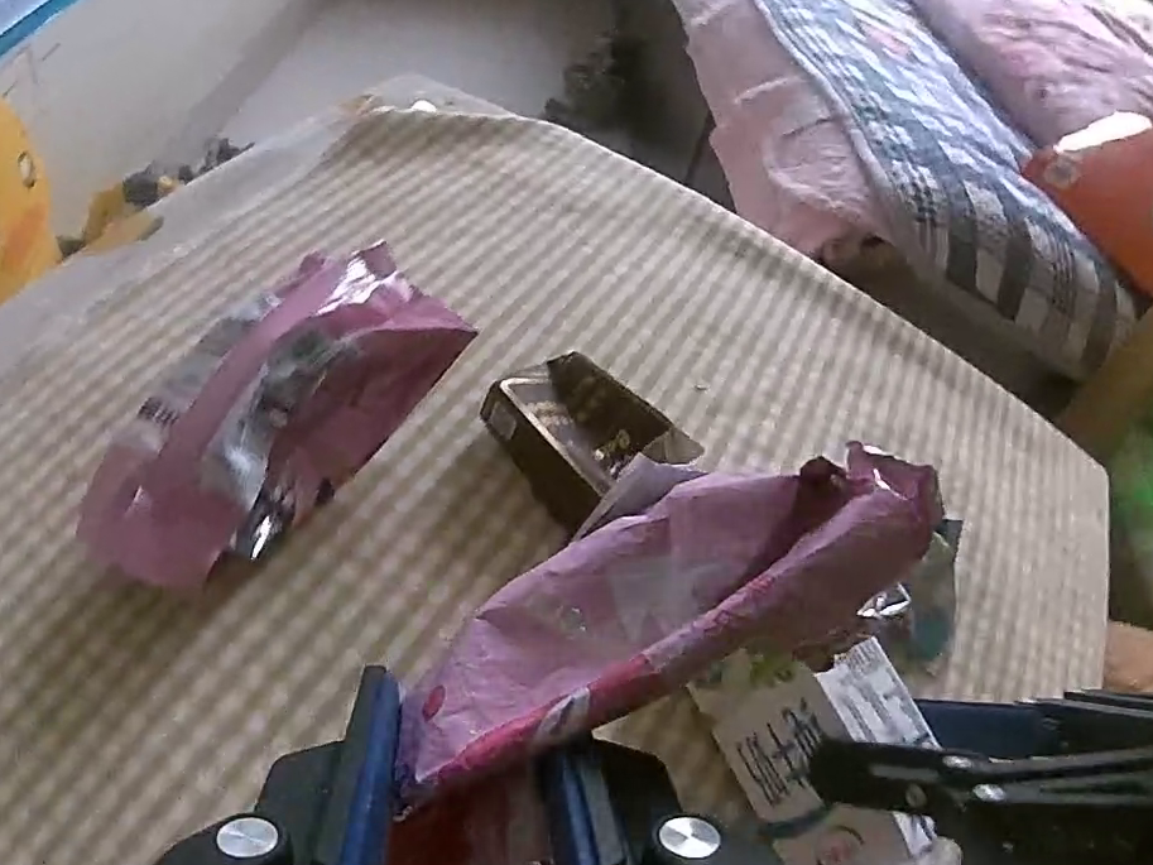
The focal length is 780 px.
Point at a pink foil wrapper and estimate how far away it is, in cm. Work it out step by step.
Location: (302, 378)
Edges: (191, 351), (334, 490)
Apparent size = sqrt((334 - 191)^2 + (490 - 351)^2) = 199 px
True size ≈ 7.0 cm
Distance = focal length * true size / apparent size = 780 * 7.0 / 199 = 27.4 cm
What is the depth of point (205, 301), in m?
0.325
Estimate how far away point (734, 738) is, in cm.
22.2
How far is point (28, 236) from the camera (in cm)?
60.8
